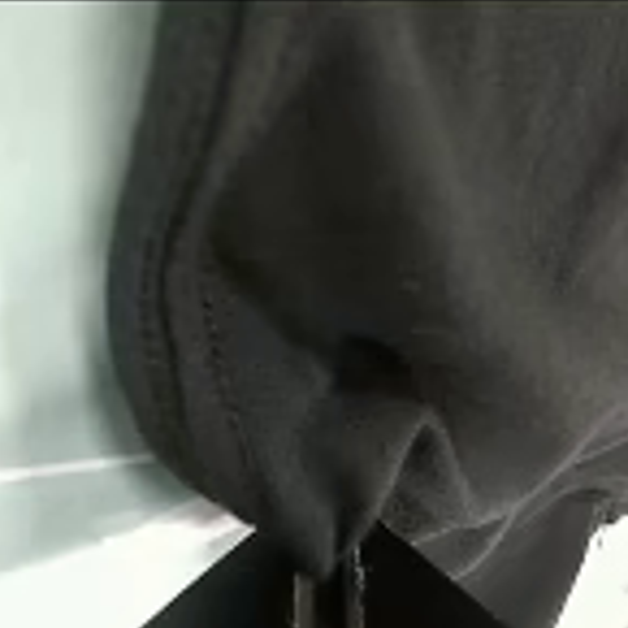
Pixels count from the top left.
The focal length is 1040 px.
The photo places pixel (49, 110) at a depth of 102 mm.
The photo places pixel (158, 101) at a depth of 109 mm.
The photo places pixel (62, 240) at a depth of 111 mm.
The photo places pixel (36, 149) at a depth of 103 mm.
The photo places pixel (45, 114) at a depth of 101 mm.
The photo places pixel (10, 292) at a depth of 111 mm.
